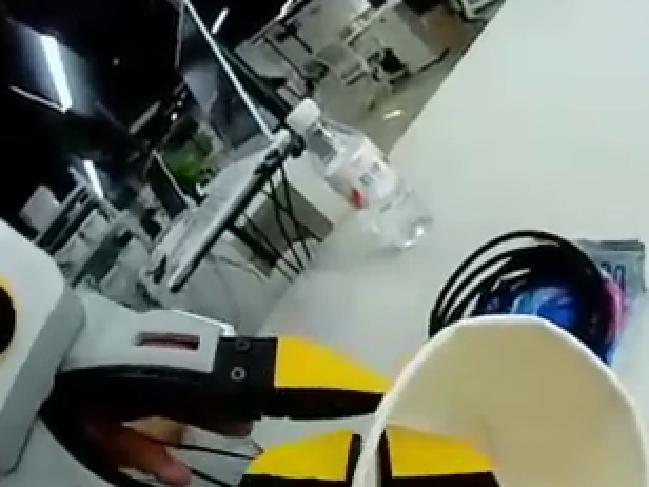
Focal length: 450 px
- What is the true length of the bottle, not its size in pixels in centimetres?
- Roughly 17.4 cm.
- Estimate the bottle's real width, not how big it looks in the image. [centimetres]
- Roughly 5.3 cm.
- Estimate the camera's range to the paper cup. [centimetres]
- Roughly 11.7 cm.
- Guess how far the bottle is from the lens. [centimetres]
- Roughly 40.5 cm.
